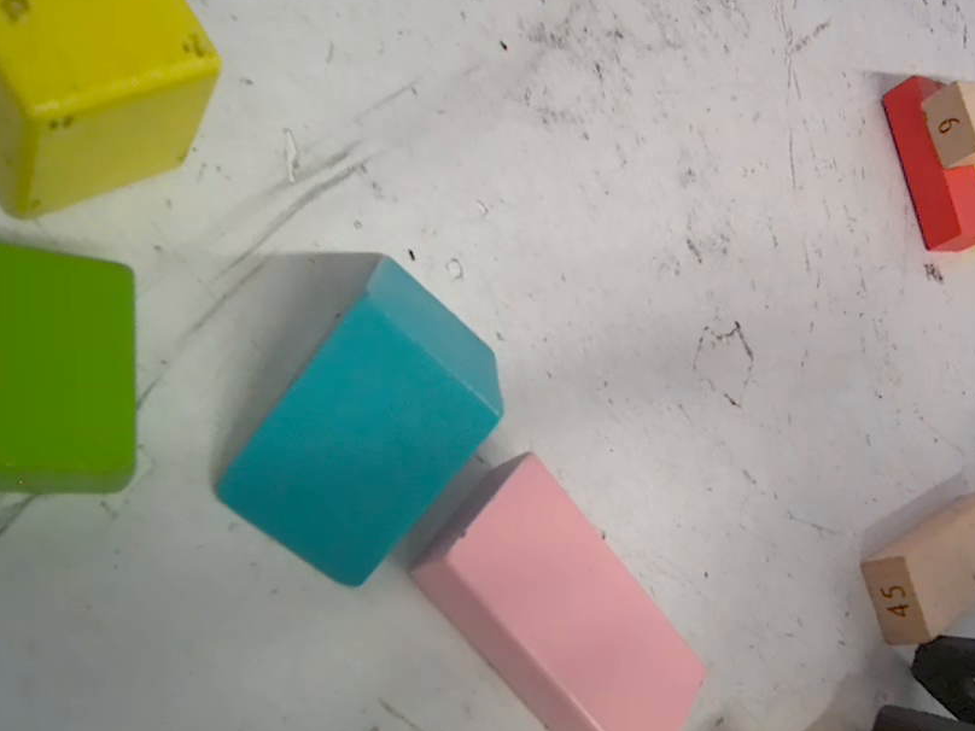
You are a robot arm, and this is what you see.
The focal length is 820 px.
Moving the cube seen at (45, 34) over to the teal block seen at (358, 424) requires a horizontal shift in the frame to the right.
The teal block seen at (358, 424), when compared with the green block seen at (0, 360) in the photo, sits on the right.
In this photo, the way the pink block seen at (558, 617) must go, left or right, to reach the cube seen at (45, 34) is left.
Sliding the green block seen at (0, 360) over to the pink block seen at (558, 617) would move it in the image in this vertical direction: down.
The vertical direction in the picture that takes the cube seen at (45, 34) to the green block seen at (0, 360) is down.
